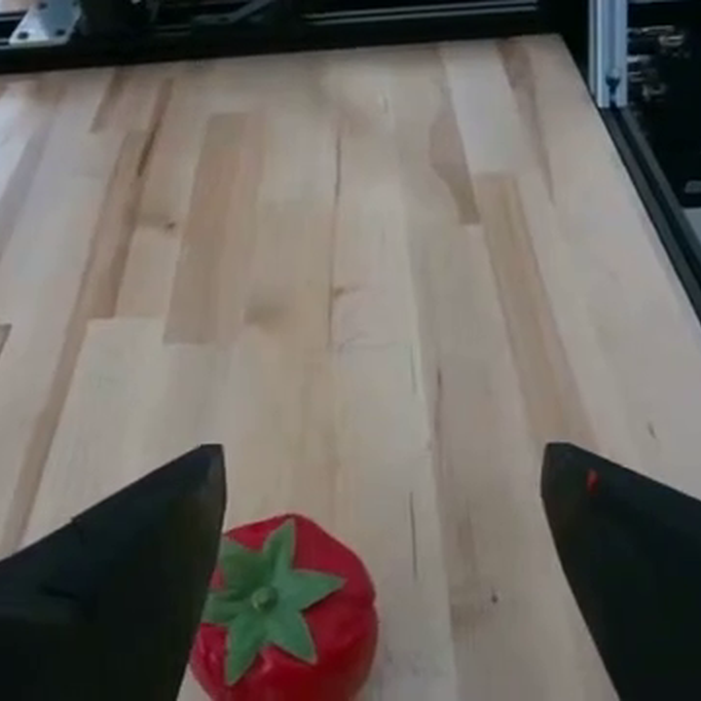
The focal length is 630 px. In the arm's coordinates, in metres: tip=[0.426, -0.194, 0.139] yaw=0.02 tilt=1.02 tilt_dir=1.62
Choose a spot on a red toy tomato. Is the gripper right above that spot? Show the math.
Red toy tomato: pixel (283, 649)
Where the gripper would land: (381, 638)
Gap right in the image ~ -0.028 m
Gap up in the image ~ -0.007 m
Image right, in the arm's axes = (cos(yaw), sin(yaw)) = (cos(0.02), sin(0.02)) = (1.000, 0.020)
Image up, in the arm's axes = (-sin(yaw), cos(yaw)) = (-0.020, 1.000)
Move = gap right * image right + gap up * image up = -0.028 * (1.000, 0.020) + (-0.007) * (-0.020, 1.000) = (-0.028, -0.008) m
Target = tip + move = (0.426, -0.194) + (-0.028, -0.008) = (0.398, -0.202) m
Length of the move = sqrt((-0.028)**2 + (-0.008)**2) = 0.029 m
Lined up (within 0.02 m)? 0.029 >= 0.02, so no
